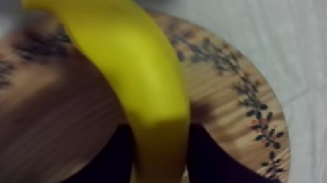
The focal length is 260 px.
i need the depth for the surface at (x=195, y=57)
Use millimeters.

173 millimeters

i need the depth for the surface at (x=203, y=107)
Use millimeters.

187 millimeters

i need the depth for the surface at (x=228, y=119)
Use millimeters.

194 millimeters

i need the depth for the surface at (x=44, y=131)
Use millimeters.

167 millimeters

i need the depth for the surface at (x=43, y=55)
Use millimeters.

152 millimeters

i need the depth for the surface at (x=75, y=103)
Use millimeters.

168 millimeters

